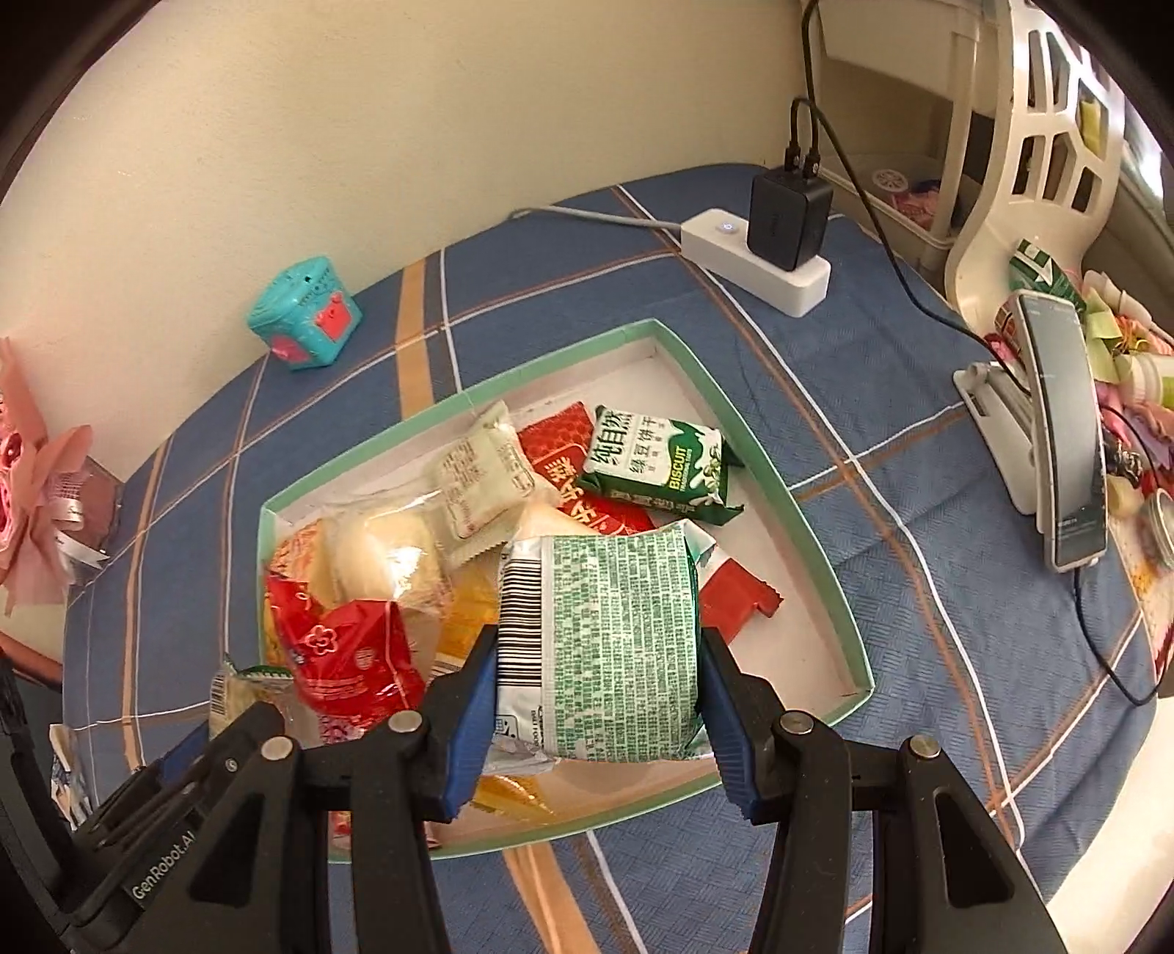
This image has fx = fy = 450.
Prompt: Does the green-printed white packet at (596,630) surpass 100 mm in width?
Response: no

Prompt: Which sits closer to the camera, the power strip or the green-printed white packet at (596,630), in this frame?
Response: the green-printed white packet

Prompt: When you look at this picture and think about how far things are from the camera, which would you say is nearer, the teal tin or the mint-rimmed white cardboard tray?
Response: the mint-rimmed white cardboard tray

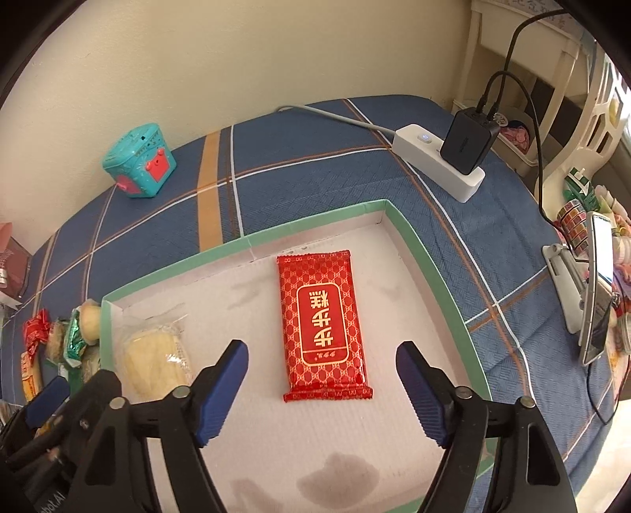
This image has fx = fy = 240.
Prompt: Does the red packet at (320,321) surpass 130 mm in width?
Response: no

